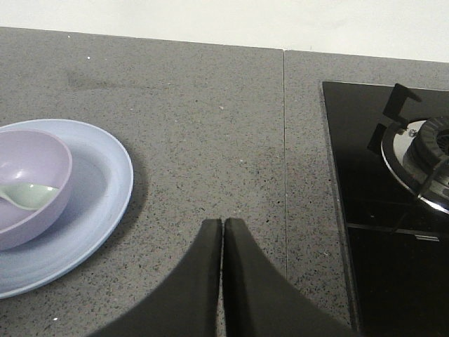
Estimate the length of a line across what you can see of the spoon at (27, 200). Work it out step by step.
True size ≈ 2.7 cm
Endpoints: (26, 210), (29, 183)
Apparent size = √((29 − 26)² + (210 − 183)²) = 27 px
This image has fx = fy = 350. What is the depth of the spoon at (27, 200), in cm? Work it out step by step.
Depth = focal length × true size / apparent size = 350 × 2.7 / 27 = 35.0 cm
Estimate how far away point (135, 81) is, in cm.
55.6
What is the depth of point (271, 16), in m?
0.616
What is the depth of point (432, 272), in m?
0.329
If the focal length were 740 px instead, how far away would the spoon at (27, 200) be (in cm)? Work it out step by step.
Depth = focal length × true size / apparent size = 740 × 2.7 / 27 = 74.0 cm
